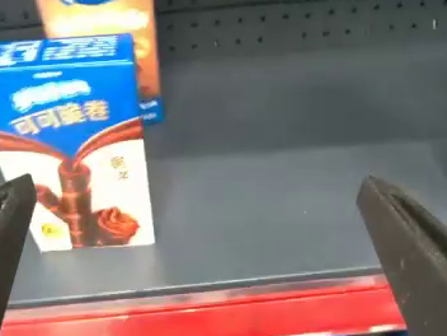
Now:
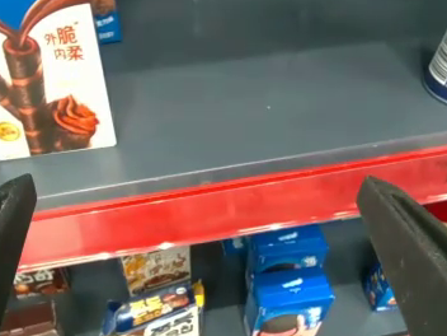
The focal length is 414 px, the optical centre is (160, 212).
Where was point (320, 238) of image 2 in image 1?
hidden
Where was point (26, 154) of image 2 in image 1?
[68, 248]
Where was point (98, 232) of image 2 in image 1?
[127, 332]
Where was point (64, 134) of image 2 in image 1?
[105, 234]
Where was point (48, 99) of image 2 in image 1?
[94, 209]
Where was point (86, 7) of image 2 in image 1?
[139, 141]
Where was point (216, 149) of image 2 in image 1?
[251, 259]
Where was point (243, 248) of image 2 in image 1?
hidden
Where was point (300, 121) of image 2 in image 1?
[335, 234]
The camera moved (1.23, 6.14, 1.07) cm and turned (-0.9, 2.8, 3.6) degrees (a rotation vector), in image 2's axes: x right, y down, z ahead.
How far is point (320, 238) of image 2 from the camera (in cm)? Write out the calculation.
In image 1: hidden, so can't triangulate
Depth by eye: about 53.9 cm
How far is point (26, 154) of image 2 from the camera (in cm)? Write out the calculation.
In image 1: (68, 248)
Lens distortion: small
Without the rotation = (68, 248) rotated by (0.9, -2.8, -3.6) degrees = (49, 248)
Shift in y = 248 - 154 = 94 px
Pixels from centre = 248 - 212 = 36 px
Depth = (focal length * move down - pixels from centre * move ahead) / shift = (414 * 6.14 - 36 * 1.07) / 94 = (2541.96 - 38.52) / 94 = 2503.44 / 94 = 26.6 cm
